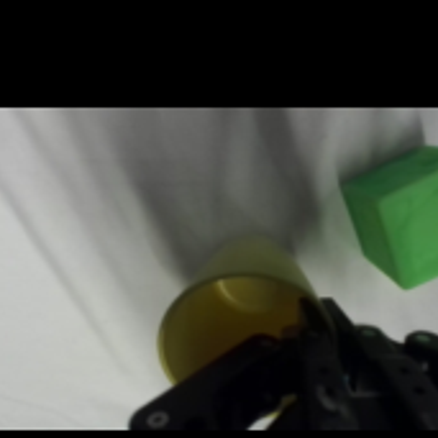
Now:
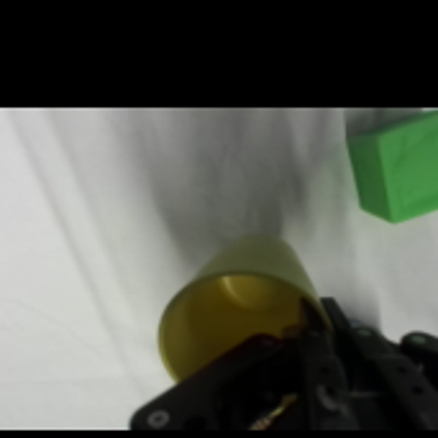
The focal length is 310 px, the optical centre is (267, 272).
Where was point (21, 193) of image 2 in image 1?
out of view
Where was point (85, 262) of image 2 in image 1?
[69, 350]
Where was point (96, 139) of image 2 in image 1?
[57, 224]
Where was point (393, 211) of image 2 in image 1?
[402, 277]
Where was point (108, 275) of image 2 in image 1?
[96, 359]
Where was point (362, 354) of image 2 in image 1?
on the gripper
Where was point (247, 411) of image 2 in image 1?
on the gripper
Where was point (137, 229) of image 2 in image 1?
[118, 310]
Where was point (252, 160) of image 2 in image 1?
[235, 222]
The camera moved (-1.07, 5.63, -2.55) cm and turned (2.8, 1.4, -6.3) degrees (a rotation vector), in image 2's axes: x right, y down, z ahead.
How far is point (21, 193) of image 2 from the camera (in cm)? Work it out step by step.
Match in image 1: out of view, so can't triangulate
Depth by eye ≈ 21.5 cm
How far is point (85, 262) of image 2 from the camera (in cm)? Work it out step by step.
Match in image 1: (69, 350)
Lens distortion: small
Corrected for the turn = (69, 350) rotated by (-2.8, -1.4, 6.3) degrees = (47, 344)
Disparity in y = 344 - 262 = 82 px
Pixels from centre = 344 - 272 = 72 px
Depth = (focal length * move down - pixels from centre * move ahead) / disparity = (310 * 5.63 - 72 * (-2.55)) / 82 = (1745.3 - (-183.6)) / 82 = 1928.9 / 82 = 23.5 cm
